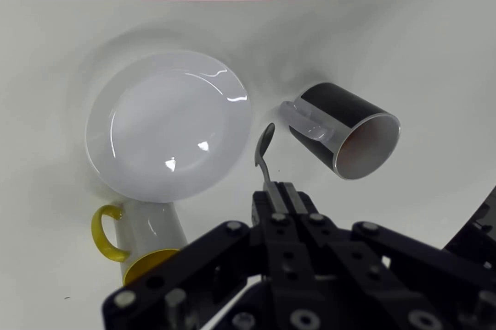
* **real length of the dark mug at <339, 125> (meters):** 0.130
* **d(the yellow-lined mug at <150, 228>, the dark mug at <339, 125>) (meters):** 0.239
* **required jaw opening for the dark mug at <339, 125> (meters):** 0.082
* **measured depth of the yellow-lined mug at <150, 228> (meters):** 0.361
